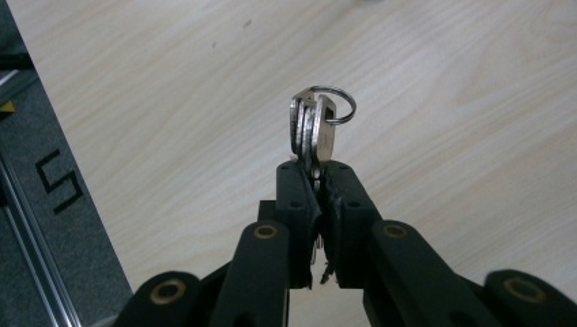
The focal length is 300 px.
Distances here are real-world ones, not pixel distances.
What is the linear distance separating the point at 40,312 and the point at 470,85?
139.5cm

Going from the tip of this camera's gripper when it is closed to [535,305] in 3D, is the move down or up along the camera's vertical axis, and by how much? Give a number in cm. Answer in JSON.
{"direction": "down", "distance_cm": 1.7}

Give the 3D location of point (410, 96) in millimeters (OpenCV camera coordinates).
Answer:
(90, -50, 219)

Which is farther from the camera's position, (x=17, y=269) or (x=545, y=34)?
(x=17, y=269)

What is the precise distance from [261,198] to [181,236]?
0.233ft

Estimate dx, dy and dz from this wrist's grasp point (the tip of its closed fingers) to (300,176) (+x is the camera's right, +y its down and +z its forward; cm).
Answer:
(-0.6, -0.3, -1.2)

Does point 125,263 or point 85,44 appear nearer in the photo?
point 125,263

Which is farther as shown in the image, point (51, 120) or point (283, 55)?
point (51, 120)

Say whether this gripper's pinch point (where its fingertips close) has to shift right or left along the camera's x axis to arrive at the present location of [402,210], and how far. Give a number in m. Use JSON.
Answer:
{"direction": "right", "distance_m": 0.071}

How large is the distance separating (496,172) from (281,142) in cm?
15.4

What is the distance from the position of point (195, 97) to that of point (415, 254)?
225mm

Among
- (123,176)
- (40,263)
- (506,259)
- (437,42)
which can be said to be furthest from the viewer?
(40,263)

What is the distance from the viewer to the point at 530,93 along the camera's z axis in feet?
0.678

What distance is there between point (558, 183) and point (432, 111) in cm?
9.4

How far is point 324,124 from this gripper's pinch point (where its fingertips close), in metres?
0.023

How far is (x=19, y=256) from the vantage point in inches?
41.36

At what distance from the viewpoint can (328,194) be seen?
0.094 m

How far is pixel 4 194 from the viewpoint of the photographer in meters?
1.086

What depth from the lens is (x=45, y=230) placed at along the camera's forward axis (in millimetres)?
1044

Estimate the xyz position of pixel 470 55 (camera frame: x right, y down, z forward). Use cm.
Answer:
(13.4, -8.0, 21.6)

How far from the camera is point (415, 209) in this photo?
0.209 m

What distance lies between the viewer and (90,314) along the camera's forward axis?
98.6 centimetres

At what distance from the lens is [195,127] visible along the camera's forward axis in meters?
0.243

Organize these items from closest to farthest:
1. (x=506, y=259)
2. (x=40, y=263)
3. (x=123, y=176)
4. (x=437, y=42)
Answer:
1. (x=506, y=259)
2. (x=437, y=42)
3. (x=123, y=176)
4. (x=40, y=263)

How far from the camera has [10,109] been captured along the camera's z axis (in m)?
1.122

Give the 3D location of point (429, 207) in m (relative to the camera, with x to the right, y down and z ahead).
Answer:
(0.099, 0.031, 0.207)

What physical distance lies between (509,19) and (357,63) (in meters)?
0.114
